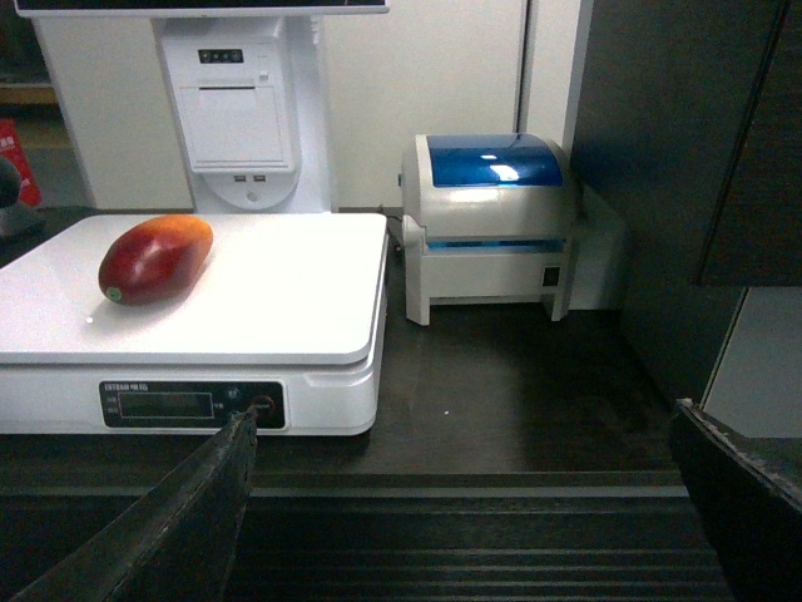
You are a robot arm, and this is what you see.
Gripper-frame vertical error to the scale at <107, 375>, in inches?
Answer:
5.7 inches down
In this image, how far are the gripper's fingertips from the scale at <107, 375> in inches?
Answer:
13.0 inches
